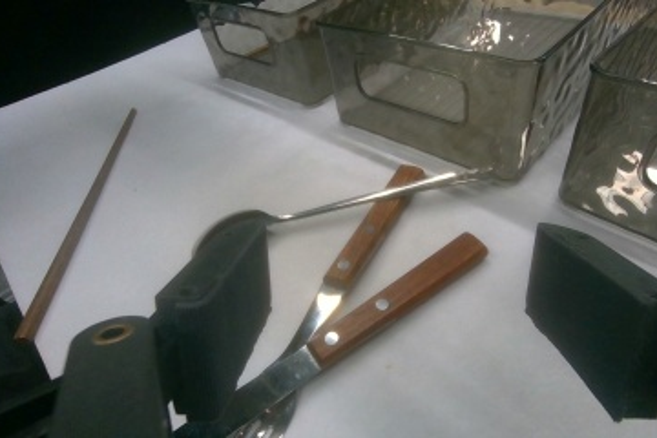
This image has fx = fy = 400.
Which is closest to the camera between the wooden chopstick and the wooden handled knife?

wooden handled knife

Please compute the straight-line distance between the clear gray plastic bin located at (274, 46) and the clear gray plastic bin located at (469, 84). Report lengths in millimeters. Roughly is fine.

177

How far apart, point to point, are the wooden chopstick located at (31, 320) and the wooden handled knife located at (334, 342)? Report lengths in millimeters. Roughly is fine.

173

